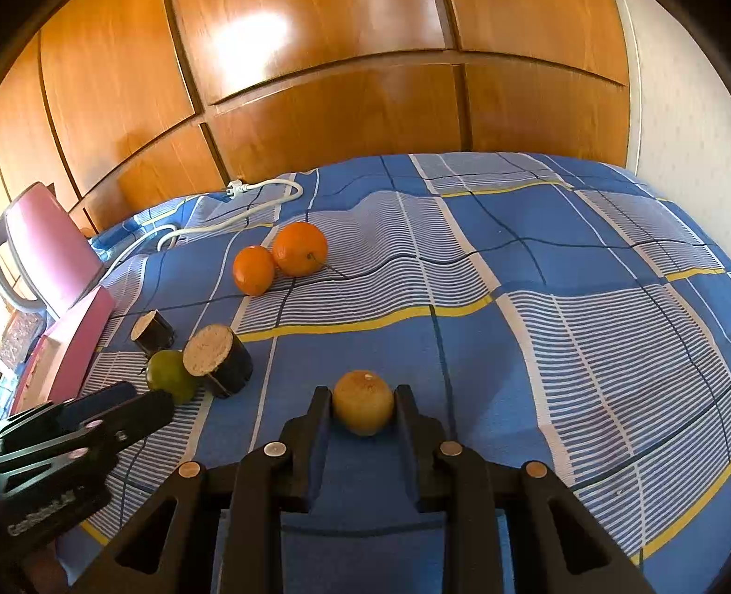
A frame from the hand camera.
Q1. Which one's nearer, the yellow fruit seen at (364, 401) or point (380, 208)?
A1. the yellow fruit seen at (364, 401)

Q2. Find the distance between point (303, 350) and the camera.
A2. 0.154 meters

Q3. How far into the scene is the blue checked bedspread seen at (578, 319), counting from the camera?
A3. 0.131 meters

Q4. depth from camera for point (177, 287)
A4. 0.236 meters

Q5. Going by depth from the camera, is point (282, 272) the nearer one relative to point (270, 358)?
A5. no

